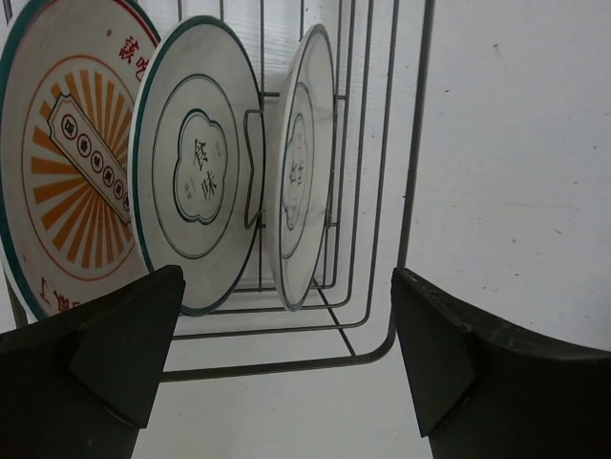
[request] If this photo were rotated 180 degrees, would the plate seen at 74,57 end up left of centre?
[reply] no
[request] Where, left or right, would the plate seen at 74,57 be in a top-bottom flipped copy of the picture?
[reply] left
